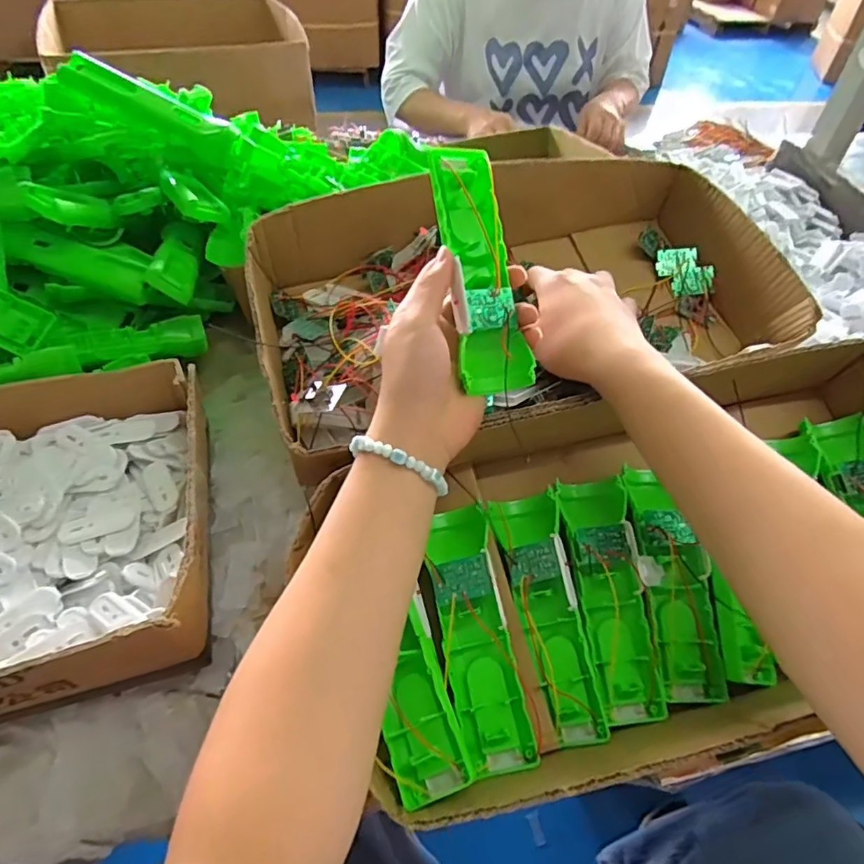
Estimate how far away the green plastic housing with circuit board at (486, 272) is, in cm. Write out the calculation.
Endpoints: (464, 148), (501, 393)
Real size: about 16.2 cm
Size in pixels = sqrt((501 - 464)^2 + (393 - 148)^2) = 248 px
Focal length: about 550 px
Distance from the camera = focal length * real size / size in pixels = 550 * 16.2 / 248 = 35.9 cm
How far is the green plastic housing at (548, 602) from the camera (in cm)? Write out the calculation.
Endpoints: (520, 498), (576, 746)
Real size: about 16.9 cm
Size in pixels = sqrt((576 - 520)^2 + (746 - 498)^2) = 254 px
Distance from the camera = focal length * real size / size in pixels = 550 * 16.9 / 254 = 36.6 cm
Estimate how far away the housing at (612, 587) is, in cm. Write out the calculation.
Endpoints: (587, 482), (638, 724)
Real size: about 16.7 cm
Size in pixels = sqrt((638 - 587)^2 + (724 - 482)^2) = 247 px
Distance from the camera = focal length * real size / size in pixels = 550 * 16.7 / 247 = 37.2 cm
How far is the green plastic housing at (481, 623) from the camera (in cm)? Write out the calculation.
Endpoints: (447, 511), (507, 774)
Real size: about 17.2 cm
Size in pixels = sqrt((507 - 447)^2 + (774 - 511)^2) = 270 px
Distance from the camera = focal length * real size / size in pixels = 550 * 17.2 / 270 = 35.0 cm
